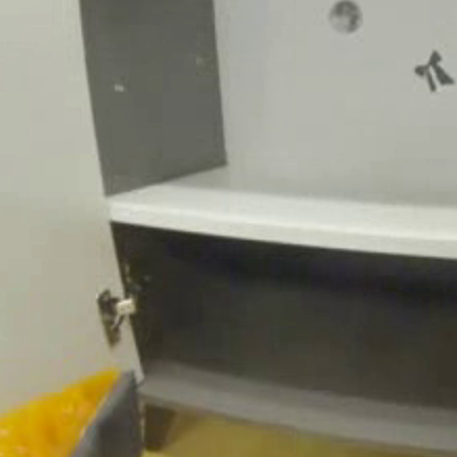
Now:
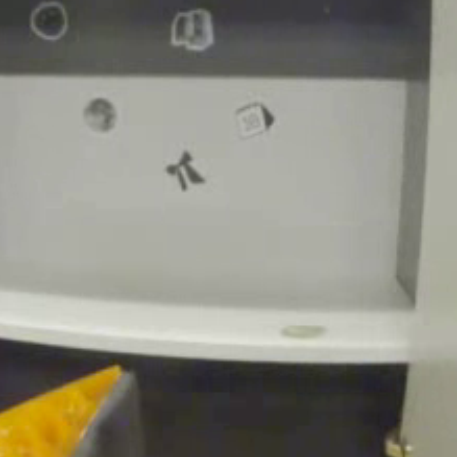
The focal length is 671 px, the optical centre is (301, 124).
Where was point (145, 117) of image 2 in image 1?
[391, 18]
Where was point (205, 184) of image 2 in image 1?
[455, 85]
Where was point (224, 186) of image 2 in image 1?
out of view
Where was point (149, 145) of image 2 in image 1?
[396, 45]
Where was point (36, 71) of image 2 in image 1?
out of view
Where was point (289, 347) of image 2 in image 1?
out of view
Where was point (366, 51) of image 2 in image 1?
out of view
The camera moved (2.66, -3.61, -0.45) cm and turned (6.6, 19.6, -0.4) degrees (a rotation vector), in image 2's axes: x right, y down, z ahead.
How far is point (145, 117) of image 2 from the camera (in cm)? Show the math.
Same point in image 1: (391, 18)
Lens distortion: too large to triangulate
Estimated depth ≈ 74.1 cm
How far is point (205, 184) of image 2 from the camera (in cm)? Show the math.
Same point in image 1: (455, 85)
Lens distortion: too large to triangulate
Estimated depth ≈ 75.5 cm
